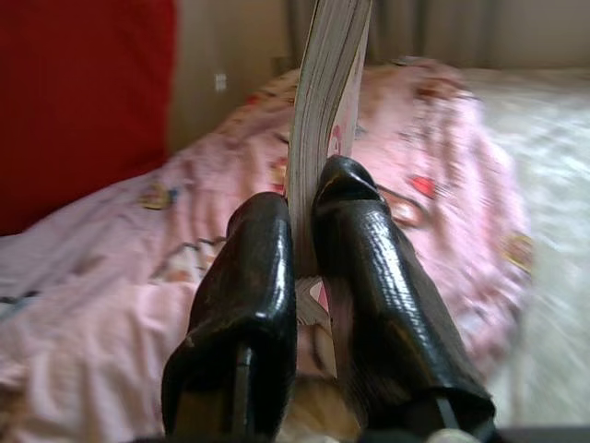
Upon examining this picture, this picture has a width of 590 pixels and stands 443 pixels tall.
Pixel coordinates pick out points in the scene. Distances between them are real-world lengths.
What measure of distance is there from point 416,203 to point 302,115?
592 mm

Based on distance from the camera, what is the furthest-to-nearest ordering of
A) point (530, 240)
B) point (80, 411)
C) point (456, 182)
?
point (456, 182)
point (530, 240)
point (80, 411)

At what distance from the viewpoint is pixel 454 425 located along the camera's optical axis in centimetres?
6.0

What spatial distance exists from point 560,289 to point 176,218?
60.1cm

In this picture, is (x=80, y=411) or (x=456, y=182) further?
(x=456, y=182)

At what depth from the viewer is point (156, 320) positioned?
0.388m

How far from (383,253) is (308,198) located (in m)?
0.028

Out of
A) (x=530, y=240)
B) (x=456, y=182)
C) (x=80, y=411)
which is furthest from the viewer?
(x=456, y=182)

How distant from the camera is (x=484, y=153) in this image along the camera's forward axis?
0.718 metres

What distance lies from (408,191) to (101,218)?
547 millimetres

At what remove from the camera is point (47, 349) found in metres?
0.358

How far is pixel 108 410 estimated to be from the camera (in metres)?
0.341

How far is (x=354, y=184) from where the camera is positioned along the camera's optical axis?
0.081 metres

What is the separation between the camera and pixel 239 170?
2.585ft

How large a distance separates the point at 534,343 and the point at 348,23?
1.563 feet

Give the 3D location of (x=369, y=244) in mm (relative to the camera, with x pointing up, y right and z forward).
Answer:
(-4, 14, 67)

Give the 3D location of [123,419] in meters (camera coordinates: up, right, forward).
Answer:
(-0.184, -0.154, 0.344)

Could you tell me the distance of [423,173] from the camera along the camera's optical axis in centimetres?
70.6

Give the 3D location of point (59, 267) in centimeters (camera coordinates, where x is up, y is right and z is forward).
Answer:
(-7.0, -34.3, 55.1)

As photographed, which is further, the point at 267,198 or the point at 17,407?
the point at 17,407

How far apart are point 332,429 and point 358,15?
0.392 metres

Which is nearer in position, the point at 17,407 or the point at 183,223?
the point at 17,407

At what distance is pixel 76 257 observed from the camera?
0.573m
